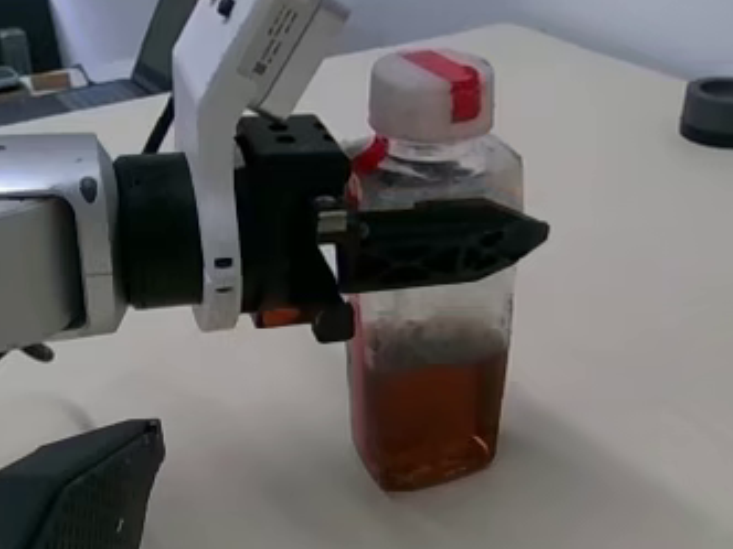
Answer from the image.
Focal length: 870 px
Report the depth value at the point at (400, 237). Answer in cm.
26.8 cm.

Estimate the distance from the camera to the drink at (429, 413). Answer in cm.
31.2 cm.

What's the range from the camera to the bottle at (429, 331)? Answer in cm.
29.4 cm.

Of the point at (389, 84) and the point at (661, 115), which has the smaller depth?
The point at (389, 84).

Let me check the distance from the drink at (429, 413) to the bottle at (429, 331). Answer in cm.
3.5 cm.

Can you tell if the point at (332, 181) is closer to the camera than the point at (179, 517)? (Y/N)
Y.

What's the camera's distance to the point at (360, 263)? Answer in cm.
27.0 cm.

